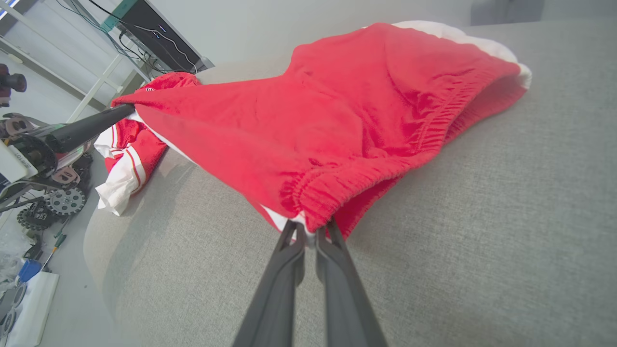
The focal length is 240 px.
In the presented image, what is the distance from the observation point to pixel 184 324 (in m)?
0.211

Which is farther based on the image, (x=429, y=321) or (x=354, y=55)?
(x=354, y=55)

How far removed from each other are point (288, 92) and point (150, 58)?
167.8 cm

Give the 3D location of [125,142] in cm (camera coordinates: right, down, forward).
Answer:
(-33.3, -9.0, 42.2)

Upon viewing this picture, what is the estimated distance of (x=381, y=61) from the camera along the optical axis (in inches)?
8.39

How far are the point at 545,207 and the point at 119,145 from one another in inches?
22.54

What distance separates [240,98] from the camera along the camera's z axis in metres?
0.248

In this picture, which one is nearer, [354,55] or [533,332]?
[533,332]

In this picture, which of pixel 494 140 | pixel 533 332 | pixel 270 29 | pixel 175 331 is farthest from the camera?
pixel 270 29

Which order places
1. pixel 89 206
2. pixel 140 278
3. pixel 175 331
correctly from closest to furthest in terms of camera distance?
pixel 175 331
pixel 140 278
pixel 89 206

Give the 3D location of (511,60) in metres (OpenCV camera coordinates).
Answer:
(0.149, -0.096, 0.166)

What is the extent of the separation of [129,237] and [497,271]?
0.409 metres

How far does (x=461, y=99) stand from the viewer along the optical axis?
156 millimetres

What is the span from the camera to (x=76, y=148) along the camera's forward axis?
224 millimetres

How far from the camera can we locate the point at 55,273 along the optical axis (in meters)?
1.231

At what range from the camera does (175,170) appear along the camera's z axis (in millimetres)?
336

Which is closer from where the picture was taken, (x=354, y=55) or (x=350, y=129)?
(x=350, y=129)

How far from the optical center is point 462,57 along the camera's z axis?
0.174m

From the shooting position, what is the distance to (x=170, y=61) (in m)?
1.356

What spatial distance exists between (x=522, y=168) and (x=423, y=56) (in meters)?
0.114

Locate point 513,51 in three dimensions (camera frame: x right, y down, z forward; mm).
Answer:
(168, -115, 185)

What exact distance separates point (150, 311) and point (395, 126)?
0.299 m

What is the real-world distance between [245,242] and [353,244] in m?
0.101
